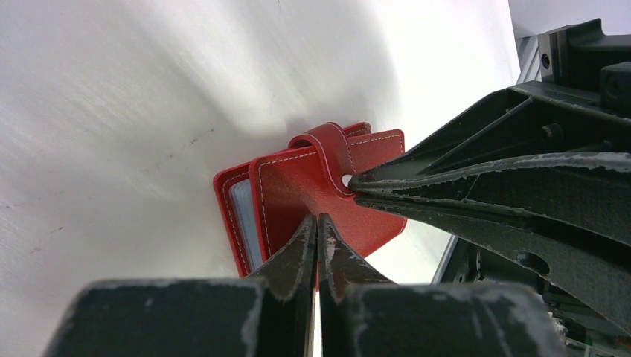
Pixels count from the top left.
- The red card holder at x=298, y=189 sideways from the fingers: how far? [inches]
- Left by 0.3 inches
